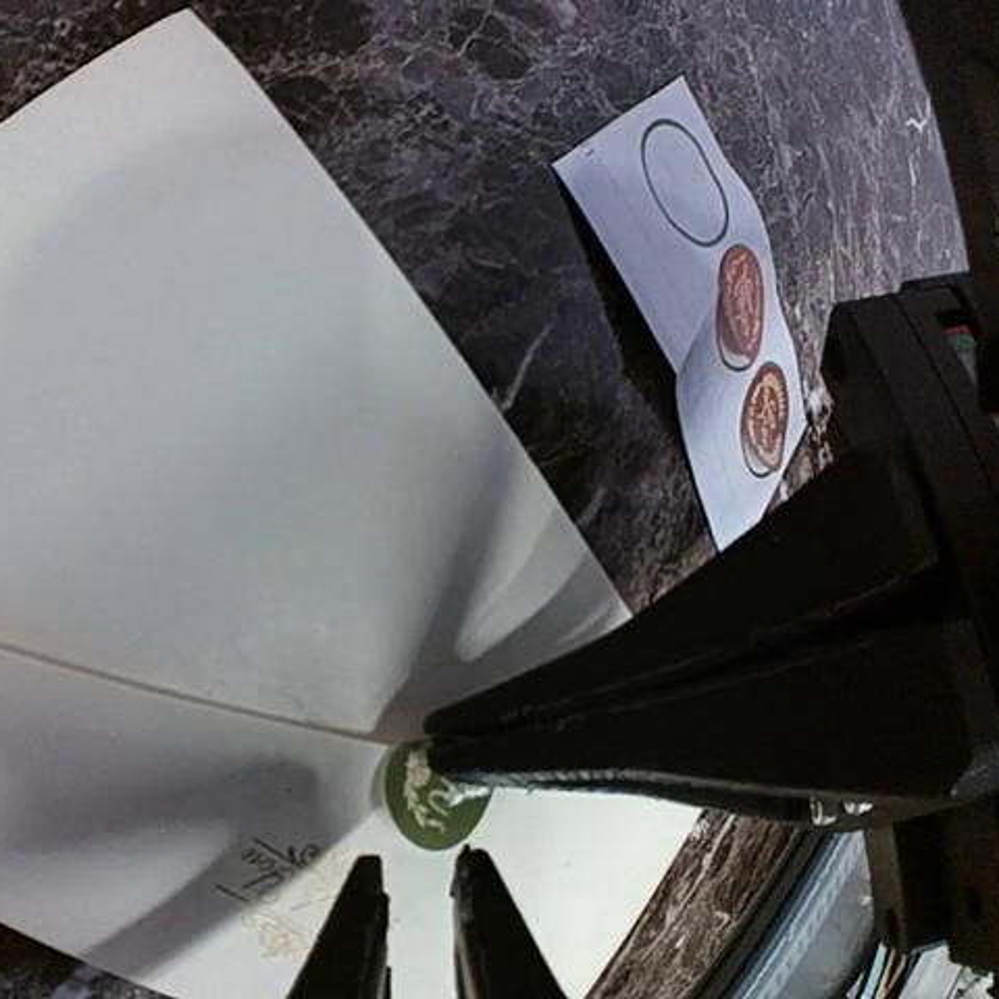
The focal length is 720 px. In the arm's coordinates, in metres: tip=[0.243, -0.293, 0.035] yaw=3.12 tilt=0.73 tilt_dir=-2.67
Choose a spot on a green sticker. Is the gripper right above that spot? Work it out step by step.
Green sticker: at (436, 812)
Going straight down, the gripper lands at: (353, 830)
Error right in the image ≈ 0.018 m
Error up in the image ≈ -0.004 m
Image right, in the arm's axes = (cos(yaw), sin(yaw)) = (cos(3.12), sin(3.12)) = (-1.000, 0.022)
Image up, in the arm's axes = (-sin(yaw), cos(yaw)) = (-0.022, -1.000)
Move = error right × image right + error up × image up = 0.018 × (-1.000, 0.022) + (-0.004) × (-0.022, -1.000) = (-0.018, 0.004) m
Goal = tip + move = (0.243, -0.293) + (-0.018, 0.004) = (0.225, -0.289) m
Length of the move = √((-0.018)² + 0.004²) = 0.018 m
Lined up (within 0.02 m)? 0.018 < 0.02, so yes
